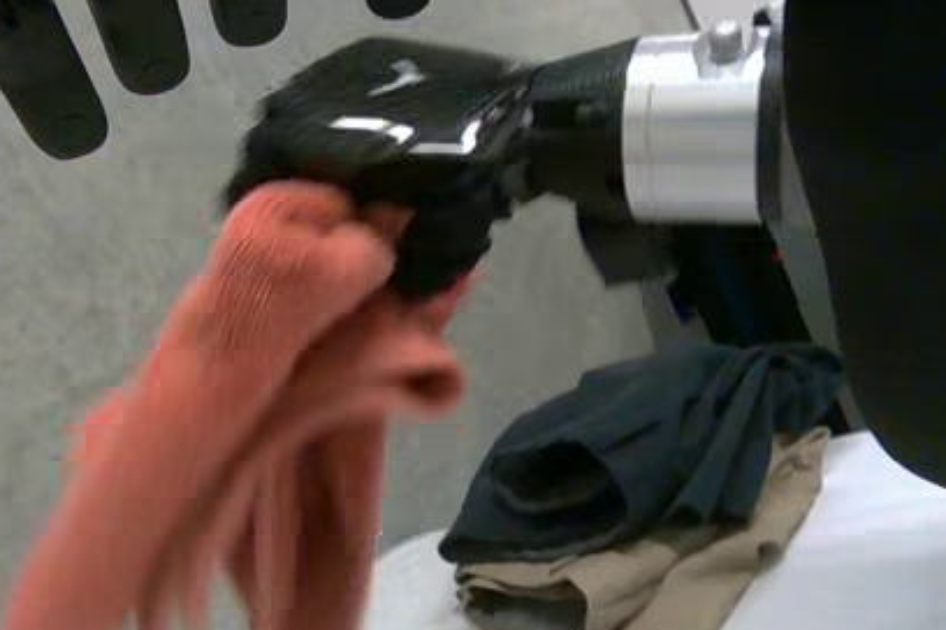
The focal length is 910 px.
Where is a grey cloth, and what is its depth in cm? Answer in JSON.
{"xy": [655, 443], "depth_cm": 57.4}
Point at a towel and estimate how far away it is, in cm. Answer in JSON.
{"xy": [664, 591], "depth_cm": 56.2}
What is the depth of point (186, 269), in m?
0.87
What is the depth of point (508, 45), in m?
1.59
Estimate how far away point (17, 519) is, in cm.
67.4
